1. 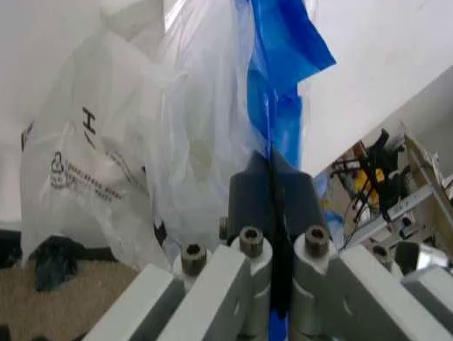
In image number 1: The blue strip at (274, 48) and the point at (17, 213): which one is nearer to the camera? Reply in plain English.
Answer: The blue strip at (274, 48).
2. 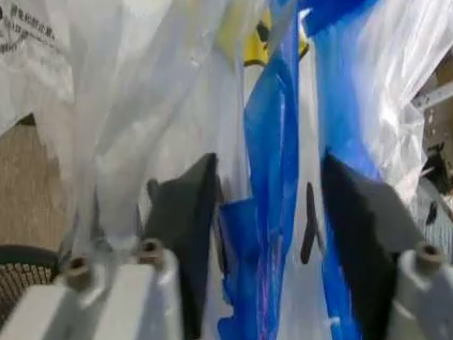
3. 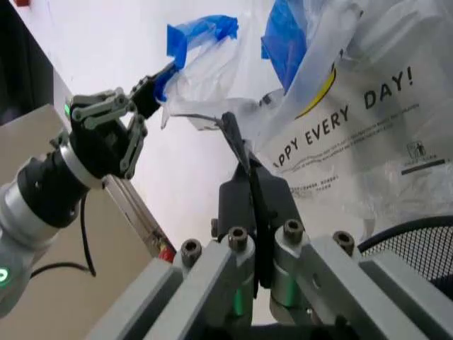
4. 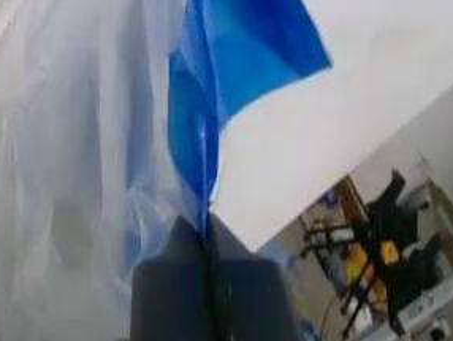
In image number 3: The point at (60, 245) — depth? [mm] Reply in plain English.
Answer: Looks like 1851 mm.
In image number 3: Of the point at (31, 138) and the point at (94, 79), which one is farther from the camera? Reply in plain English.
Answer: The point at (31, 138) lies farther out.
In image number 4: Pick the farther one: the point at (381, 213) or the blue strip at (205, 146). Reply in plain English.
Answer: The point at (381, 213) lies farther out.
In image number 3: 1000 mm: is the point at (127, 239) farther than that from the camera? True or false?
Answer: True.
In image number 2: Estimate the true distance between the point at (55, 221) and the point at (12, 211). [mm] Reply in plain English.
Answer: Close to 59 mm.
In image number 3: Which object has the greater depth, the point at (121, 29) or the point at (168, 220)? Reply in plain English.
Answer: The point at (168, 220) is further.
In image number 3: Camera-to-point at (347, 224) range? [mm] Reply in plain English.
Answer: The camera is 477 mm from the point at (347, 224).
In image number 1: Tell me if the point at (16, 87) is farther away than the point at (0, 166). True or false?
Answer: False.
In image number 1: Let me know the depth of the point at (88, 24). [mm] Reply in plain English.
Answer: The camera is 283 mm from the point at (88, 24).
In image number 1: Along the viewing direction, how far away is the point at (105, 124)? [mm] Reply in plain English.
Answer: About 284 mm from the camera.
